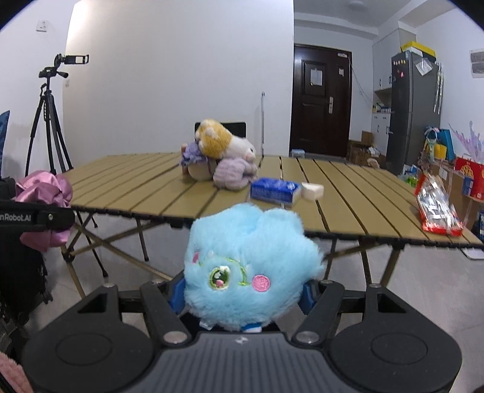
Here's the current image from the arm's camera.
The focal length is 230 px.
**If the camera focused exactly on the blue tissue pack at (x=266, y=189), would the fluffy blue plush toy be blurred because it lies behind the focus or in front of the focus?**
in front of the focus

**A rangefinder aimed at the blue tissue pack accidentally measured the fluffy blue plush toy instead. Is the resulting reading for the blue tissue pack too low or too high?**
too low

